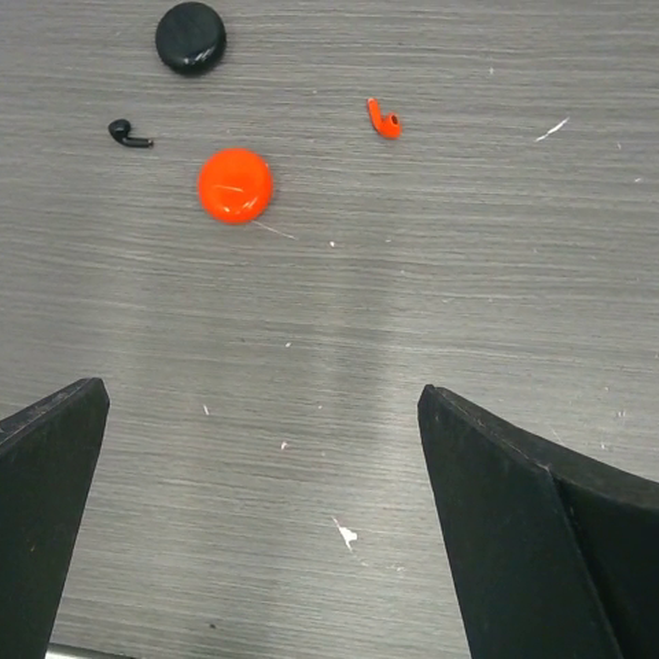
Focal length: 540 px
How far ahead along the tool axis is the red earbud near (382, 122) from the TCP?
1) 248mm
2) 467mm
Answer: 1
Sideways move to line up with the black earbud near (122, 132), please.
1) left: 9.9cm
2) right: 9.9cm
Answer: 1
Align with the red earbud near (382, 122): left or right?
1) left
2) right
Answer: 2
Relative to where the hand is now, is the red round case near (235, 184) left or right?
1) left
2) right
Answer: 1
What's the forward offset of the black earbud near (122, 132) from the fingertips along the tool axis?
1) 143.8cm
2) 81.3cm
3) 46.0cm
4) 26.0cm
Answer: 4
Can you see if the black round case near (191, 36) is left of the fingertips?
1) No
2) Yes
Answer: 2
